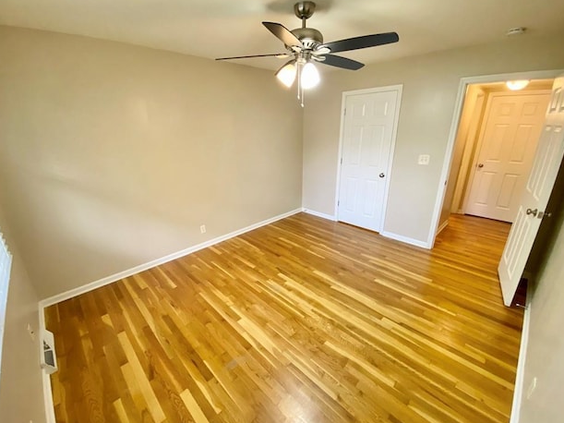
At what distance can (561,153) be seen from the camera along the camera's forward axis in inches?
70.5

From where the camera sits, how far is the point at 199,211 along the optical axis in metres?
3.26

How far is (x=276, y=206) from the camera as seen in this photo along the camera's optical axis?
431cm

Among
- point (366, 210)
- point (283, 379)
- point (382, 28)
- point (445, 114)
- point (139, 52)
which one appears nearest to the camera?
point (283, 379)

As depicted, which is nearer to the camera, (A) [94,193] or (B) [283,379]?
(B) [283,379]

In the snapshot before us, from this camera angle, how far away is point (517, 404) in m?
1.43

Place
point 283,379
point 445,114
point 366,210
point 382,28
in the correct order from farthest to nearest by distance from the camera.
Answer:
1. point 366,210
2. point 445,114
3. point 382,28
4. point 283,379

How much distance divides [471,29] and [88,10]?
296 cm

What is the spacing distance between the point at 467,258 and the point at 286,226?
2519 millimetres

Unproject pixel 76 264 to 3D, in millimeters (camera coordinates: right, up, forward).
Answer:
(-2062, -533, 2420)

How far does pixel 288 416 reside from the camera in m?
1.43

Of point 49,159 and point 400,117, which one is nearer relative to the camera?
point 49,159

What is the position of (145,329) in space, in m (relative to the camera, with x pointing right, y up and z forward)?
(-1.15, -0.99, 2.03)

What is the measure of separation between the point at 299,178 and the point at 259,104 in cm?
154

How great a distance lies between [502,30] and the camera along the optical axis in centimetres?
206

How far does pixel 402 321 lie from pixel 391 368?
0.50 metres

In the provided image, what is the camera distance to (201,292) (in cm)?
249

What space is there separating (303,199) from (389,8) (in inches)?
131

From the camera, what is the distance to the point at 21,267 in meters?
1.96

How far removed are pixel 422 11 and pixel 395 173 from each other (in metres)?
1.99

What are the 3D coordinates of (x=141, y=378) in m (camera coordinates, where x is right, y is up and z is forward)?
(-0.95, -1.13, 1.64)

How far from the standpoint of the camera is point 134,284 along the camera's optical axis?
8.66ft
